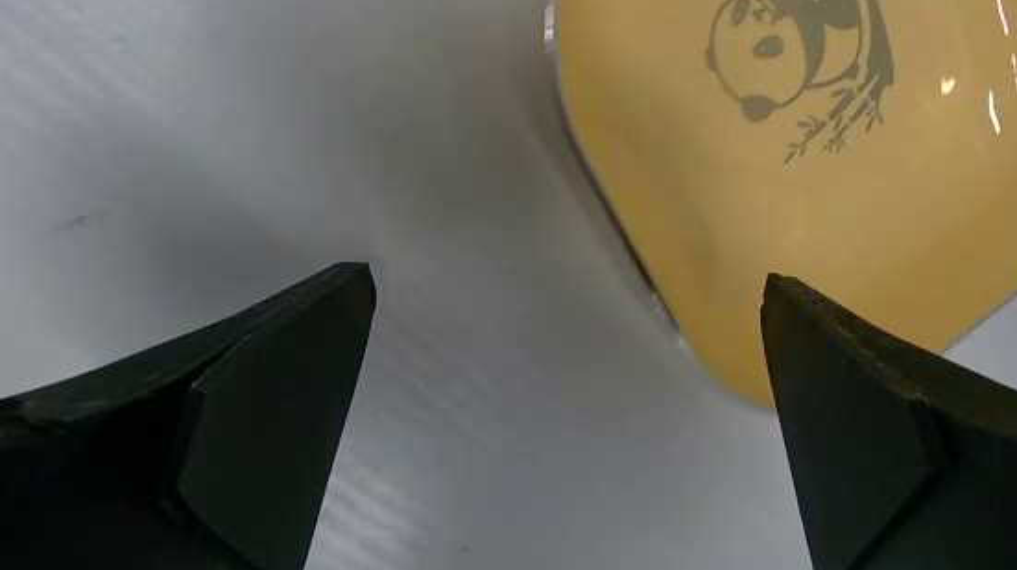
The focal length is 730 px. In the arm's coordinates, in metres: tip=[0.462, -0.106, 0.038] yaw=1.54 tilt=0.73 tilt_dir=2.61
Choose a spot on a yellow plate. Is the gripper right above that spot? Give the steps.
Yellow plate: at (851, 54)
Going straight down, the gripper lands at: (525, 255)
Offset right in the picture ≈ 0.088 m
Offset up in the picture ≈ 0.046 m
Picture right, in the arm's axes = (cos(yaw), sin(yaw)) = (cos(1.54), sin(1.54)) = (0.031, 1.000)
Picture up, in the arm's axes = (-sin(yaw), cos(yaw)) = (-1.000, 0.031)
Move = offset right × picture right + offset up × picture up = 0.088 × (0.031, 1.000) + 0.046 × (-1.000, 0.031) = (-0.043, 0.089) m
New position = tip + move = (0.462, -0.106) + (-0.043, 0.089) = (0.419, -0.017) m
Length of the move = √((-0.043)² + 0.089²) = 0.099 m
Lined up (within 0.02 m)? 0.099 ≥ 0.02, so no
